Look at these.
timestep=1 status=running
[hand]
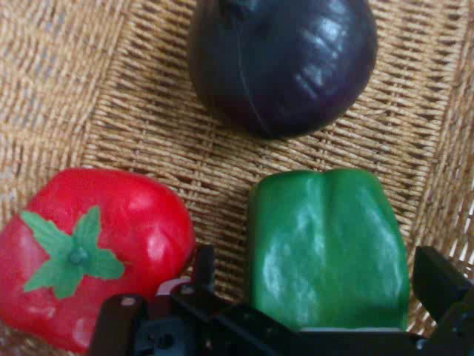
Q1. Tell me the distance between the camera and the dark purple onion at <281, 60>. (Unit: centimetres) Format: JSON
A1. {"estimate_cm": 17.1}

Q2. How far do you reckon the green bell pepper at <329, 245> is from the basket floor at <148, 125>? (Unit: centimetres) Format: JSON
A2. {"estimate_cm": 11.7}

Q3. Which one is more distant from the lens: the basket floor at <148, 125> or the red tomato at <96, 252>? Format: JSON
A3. {"estimate": "basket floor"}

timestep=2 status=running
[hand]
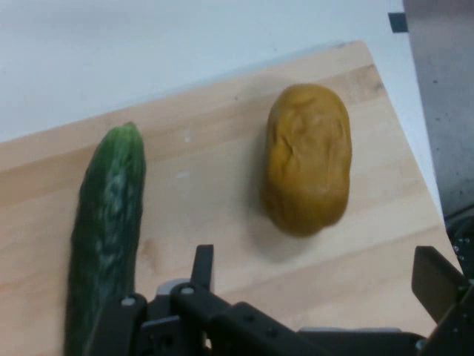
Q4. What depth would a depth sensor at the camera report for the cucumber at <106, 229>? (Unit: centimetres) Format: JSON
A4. {"estimate_cm": 25.2}

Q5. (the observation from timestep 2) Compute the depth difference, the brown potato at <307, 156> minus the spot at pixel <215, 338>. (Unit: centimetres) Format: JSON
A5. {"estimate_cm": 14.5}

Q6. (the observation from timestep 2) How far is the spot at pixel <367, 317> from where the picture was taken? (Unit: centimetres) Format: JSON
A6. {"estimate_cm": 28.8}

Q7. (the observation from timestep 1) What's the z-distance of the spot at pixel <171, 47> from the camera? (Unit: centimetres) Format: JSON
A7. {"estimate_cm": 23.9}

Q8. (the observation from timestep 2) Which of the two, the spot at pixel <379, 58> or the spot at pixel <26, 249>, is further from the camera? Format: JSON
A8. {"estimate": "spot at pixel <379, 58>"}

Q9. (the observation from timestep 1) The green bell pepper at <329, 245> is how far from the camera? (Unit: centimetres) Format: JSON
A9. {"estimate_cm": 17.0}

